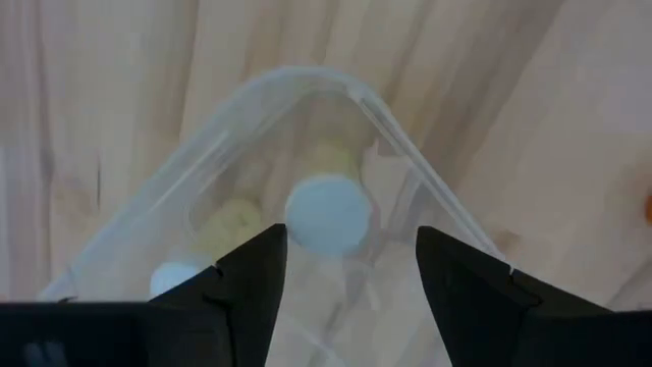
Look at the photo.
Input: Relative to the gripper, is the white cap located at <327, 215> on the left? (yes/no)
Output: Yes
